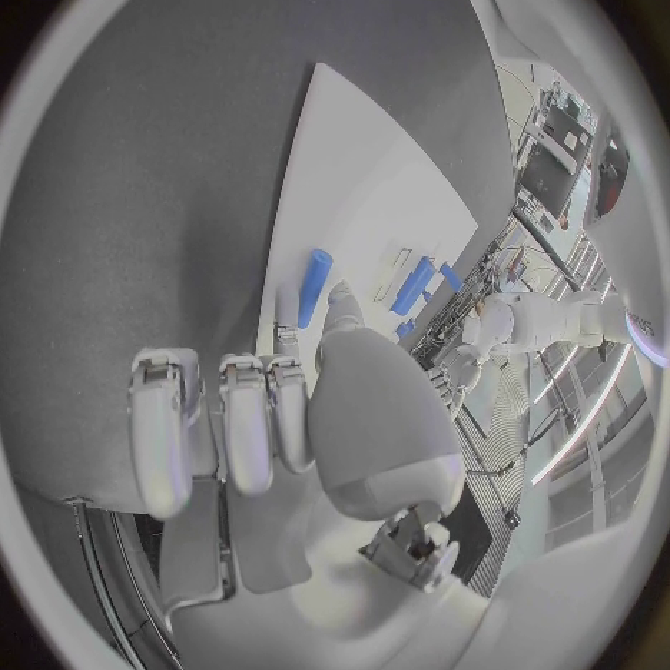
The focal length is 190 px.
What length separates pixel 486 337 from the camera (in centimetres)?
34.0

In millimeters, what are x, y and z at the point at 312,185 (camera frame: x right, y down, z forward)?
(-12, -65, 93)

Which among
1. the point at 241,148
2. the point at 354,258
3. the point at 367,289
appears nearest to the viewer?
the point at 241,148

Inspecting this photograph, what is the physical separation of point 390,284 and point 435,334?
0.760 meters

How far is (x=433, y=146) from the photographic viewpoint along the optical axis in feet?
0.391

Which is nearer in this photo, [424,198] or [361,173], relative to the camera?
[361,173]

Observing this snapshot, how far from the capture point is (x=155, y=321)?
84 millimetres

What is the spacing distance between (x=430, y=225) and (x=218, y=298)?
0.217m

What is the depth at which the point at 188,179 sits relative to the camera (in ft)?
0.188

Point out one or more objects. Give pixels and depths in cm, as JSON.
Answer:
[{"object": "flat-lying blue peg", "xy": [319, 277], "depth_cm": 12.3}]

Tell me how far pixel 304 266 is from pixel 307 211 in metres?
0.034

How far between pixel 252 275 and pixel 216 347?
2.22 inches

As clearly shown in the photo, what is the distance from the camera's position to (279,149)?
0.073 meters

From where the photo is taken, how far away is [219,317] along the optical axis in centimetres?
11.6

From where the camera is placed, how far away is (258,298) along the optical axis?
12.8 cm

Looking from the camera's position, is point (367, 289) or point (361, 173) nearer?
point (361, 173)

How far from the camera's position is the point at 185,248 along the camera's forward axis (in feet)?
0.246

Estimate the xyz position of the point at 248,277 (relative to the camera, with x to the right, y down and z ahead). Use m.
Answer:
(-0.054, -0.029, 0.112)
